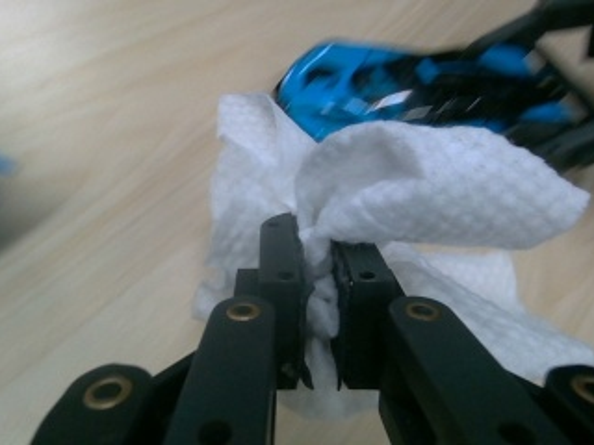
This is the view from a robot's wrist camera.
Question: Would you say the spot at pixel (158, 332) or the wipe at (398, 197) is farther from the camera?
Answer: The spot at pixel (158, 332) is further away.

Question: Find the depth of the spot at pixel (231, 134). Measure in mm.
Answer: Close to 111 mm.

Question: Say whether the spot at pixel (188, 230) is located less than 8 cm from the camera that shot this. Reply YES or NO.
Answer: NO

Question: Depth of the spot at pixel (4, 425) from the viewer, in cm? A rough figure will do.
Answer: It's about 10 cm away.

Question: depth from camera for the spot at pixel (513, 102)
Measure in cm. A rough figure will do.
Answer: Its depth is about 19 cm.

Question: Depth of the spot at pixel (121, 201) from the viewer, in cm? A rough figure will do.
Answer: Maybe 15 cm.

